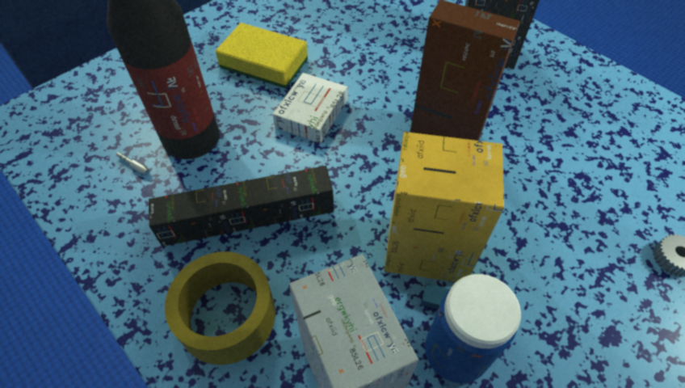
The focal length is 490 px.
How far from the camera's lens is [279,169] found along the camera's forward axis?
0.623 meters

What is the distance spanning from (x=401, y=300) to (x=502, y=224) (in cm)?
15.7

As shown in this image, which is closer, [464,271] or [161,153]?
[464,271]

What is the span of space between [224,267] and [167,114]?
0.196 m

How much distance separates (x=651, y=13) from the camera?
2.002 m

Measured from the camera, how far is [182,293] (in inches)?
18.93

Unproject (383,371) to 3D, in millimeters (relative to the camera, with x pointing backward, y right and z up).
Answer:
(-323, 27, -118)

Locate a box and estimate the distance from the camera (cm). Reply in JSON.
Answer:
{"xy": [241, 205], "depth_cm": 53.5}

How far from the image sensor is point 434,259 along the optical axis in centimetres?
49.8

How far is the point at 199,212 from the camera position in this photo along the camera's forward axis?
53.0 cm

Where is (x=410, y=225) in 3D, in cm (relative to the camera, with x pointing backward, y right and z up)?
(-45.3, 6.4, -2.9)

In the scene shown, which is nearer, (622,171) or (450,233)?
(450,233)

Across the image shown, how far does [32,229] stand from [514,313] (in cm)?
146.6

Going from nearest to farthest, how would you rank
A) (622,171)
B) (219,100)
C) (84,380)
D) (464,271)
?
(464,271) < (622,171) < (219,100) < (84,380)

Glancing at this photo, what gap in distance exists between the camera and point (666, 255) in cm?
53.2

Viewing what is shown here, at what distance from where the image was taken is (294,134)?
2.154 ft

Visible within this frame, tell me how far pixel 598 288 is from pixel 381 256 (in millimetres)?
237

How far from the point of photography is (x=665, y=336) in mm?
499
